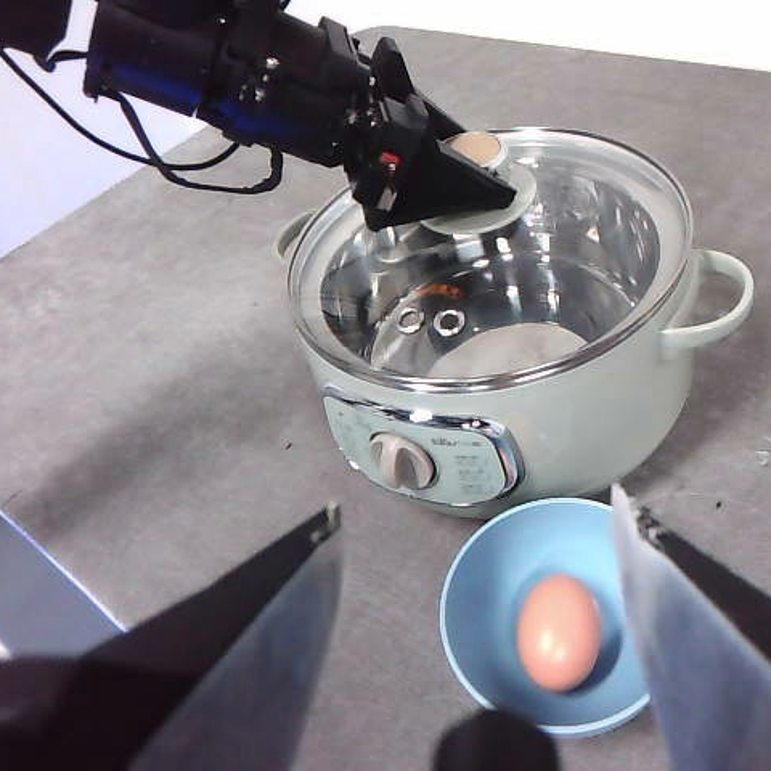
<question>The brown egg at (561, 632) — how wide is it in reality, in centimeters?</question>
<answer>4.4 centimeters</answer>
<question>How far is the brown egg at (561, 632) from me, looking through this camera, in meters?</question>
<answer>0.362 meters</answer>
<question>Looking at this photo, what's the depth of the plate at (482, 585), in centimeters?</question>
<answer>38.9 centimeters</answer>
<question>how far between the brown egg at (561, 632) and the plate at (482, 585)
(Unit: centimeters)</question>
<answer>5.0 centimeters</answer>
